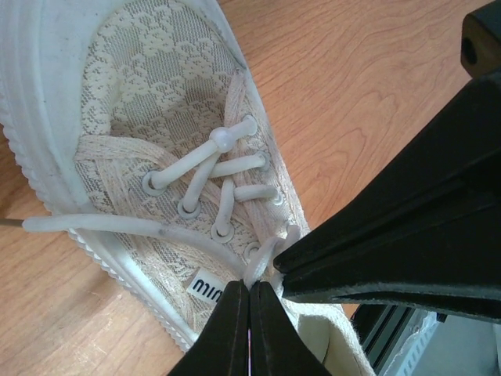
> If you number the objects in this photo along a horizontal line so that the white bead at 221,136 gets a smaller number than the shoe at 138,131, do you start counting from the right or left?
right
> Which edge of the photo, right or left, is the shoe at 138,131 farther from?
right
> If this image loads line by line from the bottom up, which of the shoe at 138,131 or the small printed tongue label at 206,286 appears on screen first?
the small printed tongue label
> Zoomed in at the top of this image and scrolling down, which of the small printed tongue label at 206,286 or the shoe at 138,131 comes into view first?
the shoe
